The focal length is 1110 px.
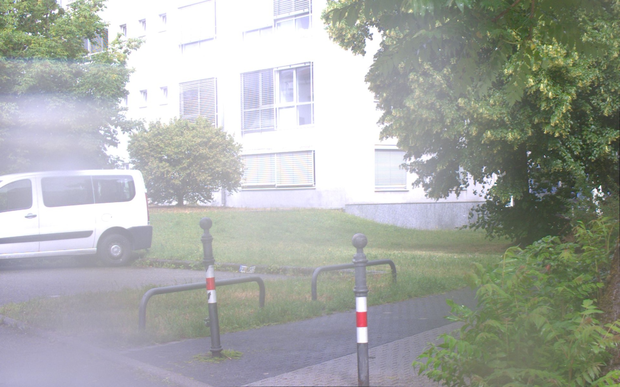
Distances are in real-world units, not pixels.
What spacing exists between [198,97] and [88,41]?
540 inches

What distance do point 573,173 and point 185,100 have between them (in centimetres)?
2465

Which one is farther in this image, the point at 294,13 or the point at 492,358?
the point at 294,13

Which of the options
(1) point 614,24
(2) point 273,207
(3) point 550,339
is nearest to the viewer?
(3) point 550,339

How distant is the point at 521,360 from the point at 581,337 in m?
0.37

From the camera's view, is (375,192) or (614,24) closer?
(614,24)

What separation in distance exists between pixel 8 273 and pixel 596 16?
1611 centimetres

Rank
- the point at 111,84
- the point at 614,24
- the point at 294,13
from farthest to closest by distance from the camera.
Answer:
1. the point at 294,13
2. the point at 111,84
3. the point at 614,24

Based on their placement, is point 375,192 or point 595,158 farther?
point 375,192

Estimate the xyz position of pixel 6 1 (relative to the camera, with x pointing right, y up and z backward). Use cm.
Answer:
(-759, 472, -2790)

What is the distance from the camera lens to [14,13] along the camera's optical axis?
28190 millimetres

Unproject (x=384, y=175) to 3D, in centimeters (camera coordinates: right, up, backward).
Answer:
(261, 49, -3790)

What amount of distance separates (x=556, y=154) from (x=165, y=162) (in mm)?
18940

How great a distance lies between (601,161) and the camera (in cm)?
2058

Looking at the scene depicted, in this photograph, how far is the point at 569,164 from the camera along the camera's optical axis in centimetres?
2020

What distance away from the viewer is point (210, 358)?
8.99 metres

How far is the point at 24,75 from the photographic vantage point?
29359mm

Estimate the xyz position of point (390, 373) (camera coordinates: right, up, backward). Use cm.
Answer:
(61, -135, -818)

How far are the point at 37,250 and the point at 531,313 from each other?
16.3 m

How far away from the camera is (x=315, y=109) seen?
41076mm

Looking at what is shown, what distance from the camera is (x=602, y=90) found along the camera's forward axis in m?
20.3

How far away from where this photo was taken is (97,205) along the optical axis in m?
21.7

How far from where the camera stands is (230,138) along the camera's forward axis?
37447 mm
